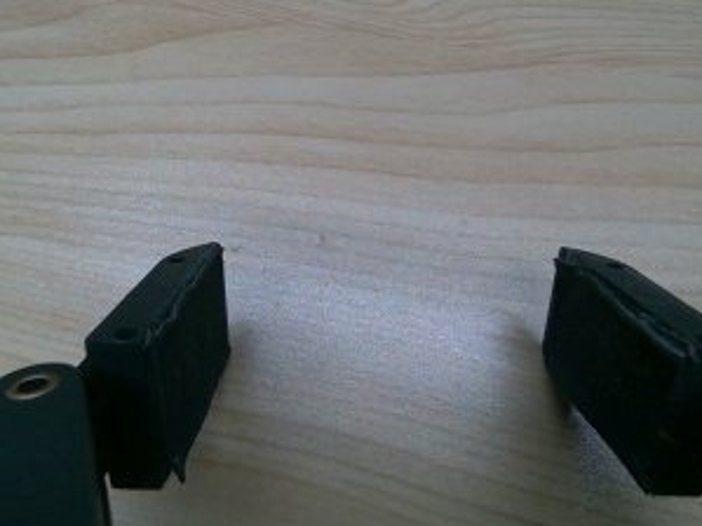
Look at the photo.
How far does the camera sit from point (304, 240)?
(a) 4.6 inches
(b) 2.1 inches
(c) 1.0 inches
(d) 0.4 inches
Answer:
(a) 4.6 inches
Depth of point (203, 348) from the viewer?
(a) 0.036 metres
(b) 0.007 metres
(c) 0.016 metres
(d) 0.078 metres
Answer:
(d) 0.078 metres
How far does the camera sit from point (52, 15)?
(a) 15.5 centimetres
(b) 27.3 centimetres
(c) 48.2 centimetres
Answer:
(a) 15.5 centimetres
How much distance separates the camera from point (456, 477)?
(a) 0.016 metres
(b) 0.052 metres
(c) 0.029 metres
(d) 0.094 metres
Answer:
(d) 0.094 metres
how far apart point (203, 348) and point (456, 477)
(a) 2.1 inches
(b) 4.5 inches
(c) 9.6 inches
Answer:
(a) 2.1 inches
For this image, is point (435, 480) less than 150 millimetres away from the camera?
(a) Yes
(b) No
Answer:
(a) Yes
